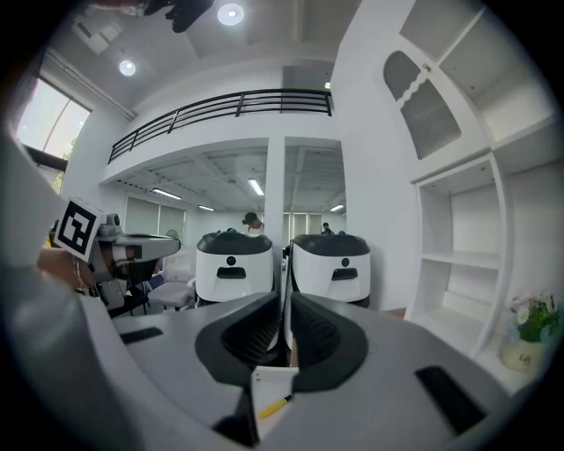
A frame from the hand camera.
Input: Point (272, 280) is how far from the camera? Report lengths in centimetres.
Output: Approximately 87 centimetres.
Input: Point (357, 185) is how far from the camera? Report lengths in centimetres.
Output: Approximately 122 centimetres.
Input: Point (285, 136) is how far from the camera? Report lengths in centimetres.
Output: Approximately 158 centimetres.
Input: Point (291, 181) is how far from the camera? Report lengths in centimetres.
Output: Approximately 335 centimetres.
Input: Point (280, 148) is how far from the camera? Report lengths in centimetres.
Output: Approximately 156 centimetres.
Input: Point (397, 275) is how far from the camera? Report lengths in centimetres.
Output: Approximately 64 centimetres.
